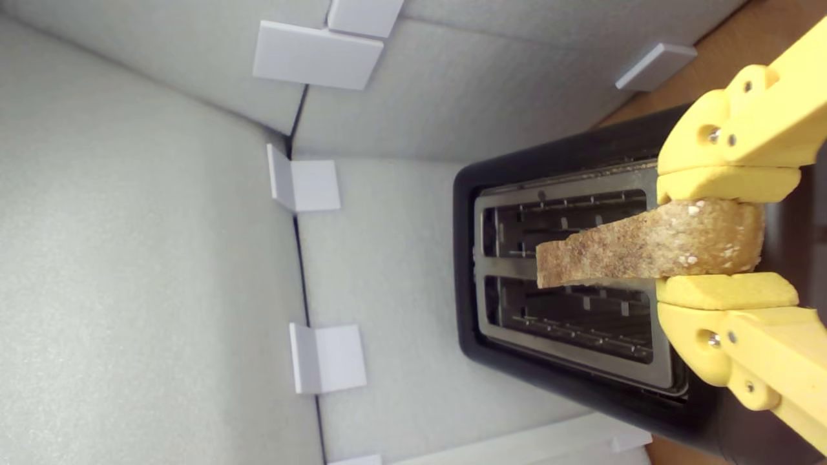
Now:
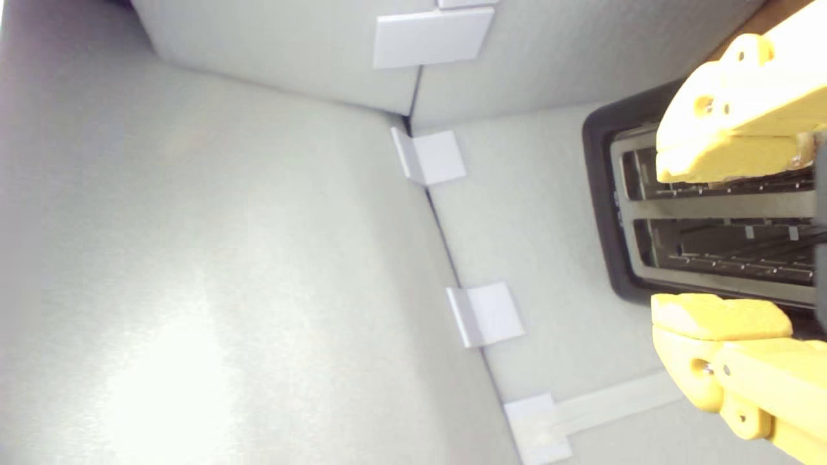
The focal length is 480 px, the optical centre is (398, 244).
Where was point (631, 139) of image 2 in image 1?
[494, 196]
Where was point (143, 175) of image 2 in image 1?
out of view
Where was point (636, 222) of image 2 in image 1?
[487, 279]
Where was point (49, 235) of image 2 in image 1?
out of view
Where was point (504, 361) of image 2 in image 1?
[339, 413]
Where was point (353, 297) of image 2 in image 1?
[162, 316]
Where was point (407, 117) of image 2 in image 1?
[288, 138]
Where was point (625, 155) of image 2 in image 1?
[487, 211]
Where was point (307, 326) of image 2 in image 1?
[88, 342]
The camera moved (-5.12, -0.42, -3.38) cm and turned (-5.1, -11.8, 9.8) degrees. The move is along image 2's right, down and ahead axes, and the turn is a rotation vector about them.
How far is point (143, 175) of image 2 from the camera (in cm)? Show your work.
In image 1: out of view, so can't triangulate
Estimated depth ~ 40.2 cm
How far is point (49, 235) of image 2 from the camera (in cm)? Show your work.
In image 1: out of view, so can't triangulate
Estimated depth ~ 35.6 cm
